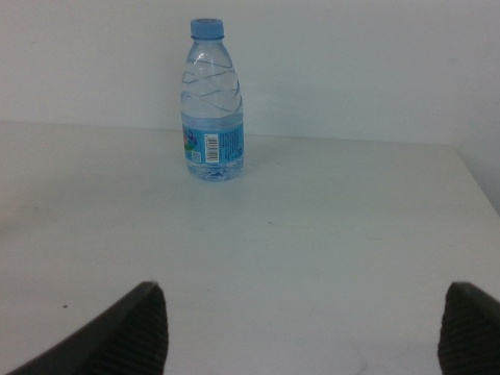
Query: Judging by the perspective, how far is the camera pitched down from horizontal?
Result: Roughly 28°.
